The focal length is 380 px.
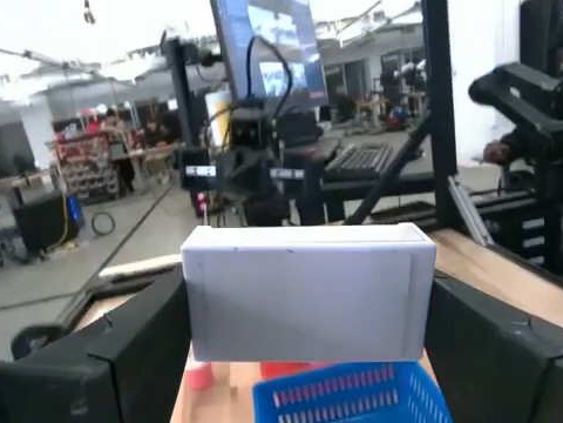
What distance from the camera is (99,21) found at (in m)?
4.365

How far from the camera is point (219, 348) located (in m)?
0.099

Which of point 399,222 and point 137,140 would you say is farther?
point 137,140

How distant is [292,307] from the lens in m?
0.095

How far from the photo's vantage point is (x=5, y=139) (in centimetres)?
427.0

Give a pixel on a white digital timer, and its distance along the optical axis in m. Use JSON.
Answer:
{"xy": [309, 291], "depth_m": 0.093}

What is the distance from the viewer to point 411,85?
15.939ft

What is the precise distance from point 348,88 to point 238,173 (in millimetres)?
4691

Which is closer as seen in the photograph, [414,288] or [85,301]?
[414,288]

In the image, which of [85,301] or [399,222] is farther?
[399,222]

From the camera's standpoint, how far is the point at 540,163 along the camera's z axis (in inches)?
30.18

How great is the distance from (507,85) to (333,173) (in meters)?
0.444

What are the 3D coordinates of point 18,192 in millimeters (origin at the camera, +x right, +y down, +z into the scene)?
(-2916, -214, 4086)

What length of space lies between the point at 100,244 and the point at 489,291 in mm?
3777

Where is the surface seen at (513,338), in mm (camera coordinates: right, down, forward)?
(41, 22, 67)

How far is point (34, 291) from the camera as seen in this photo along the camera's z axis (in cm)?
290.9

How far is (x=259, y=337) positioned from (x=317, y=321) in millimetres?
15

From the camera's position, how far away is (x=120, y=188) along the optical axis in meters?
4.832
